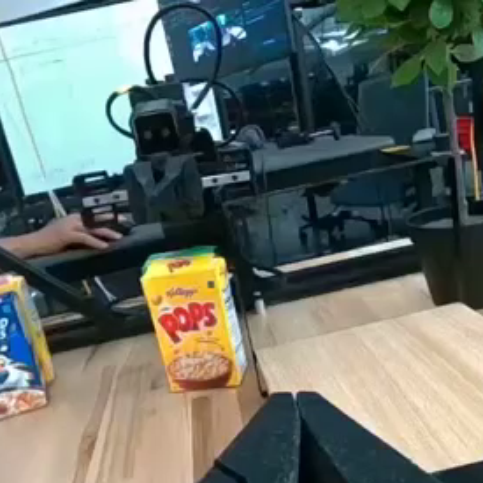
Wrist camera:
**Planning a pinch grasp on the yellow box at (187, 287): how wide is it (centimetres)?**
7.9

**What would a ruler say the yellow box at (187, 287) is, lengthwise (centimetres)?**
13.3

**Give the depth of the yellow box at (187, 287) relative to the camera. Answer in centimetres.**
52.7

